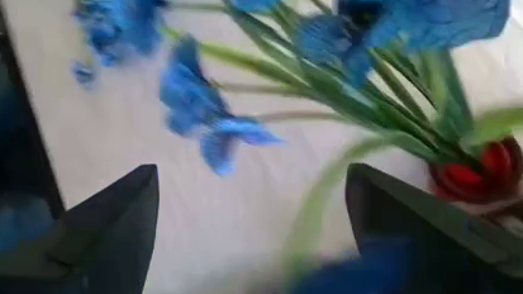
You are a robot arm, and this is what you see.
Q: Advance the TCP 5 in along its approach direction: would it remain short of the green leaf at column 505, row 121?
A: yes
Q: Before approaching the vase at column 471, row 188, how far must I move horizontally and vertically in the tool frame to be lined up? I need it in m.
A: right by 0.16 m; down by 0.09 m
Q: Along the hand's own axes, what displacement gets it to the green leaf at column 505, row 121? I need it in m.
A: right by 0.18 m; down by 0.05 m; forward by 0.16 m
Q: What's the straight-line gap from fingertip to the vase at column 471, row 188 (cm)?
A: 24 cm
